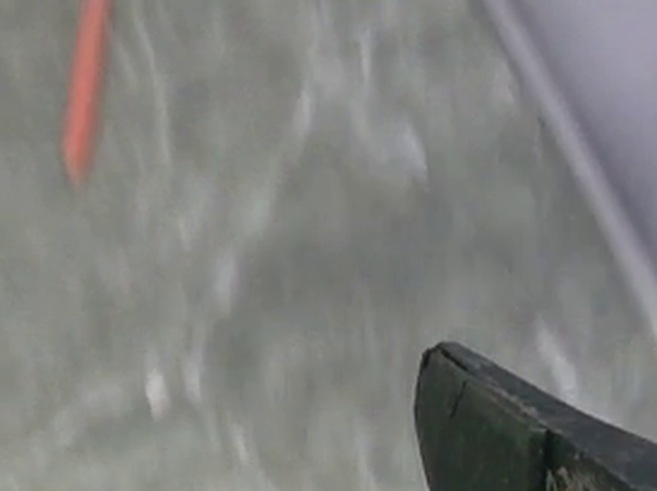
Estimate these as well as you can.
Guess how far the spot at pixel (317, 233) is from the lens. A rough figure will do. Tell me briefly.
Answer:
The depth is 40 centimeters.
what depth is the spot at pixel (185, 178) at
A rough figure will do. Tell me briefly.
Answer:
Roughly 41 centimeters.
Distance of the spot at pixel (588, 171) relative to the spot at pixel (492, 65)? A rough figure will do. Tell me briefly.
Answer:
roughly 7 centimeters
